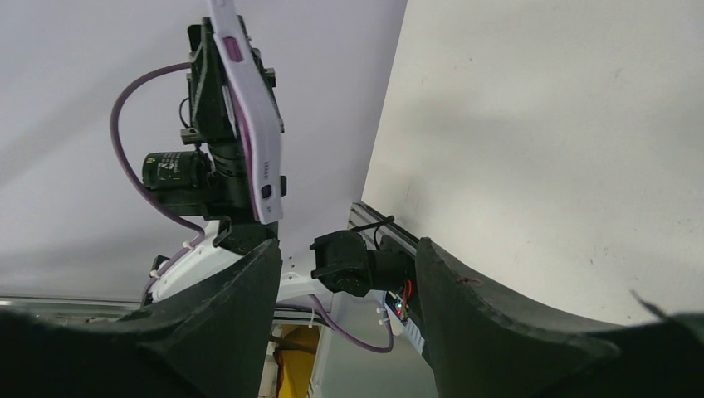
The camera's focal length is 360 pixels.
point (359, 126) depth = 82.9 centimetres
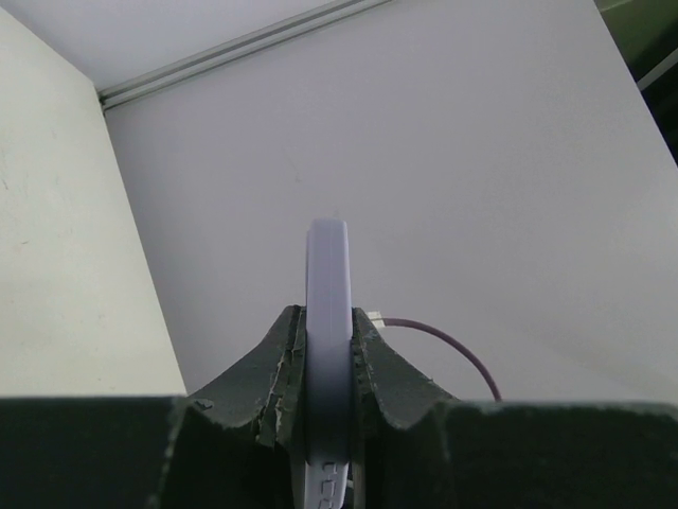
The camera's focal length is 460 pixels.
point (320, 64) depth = 81.5 centimetres
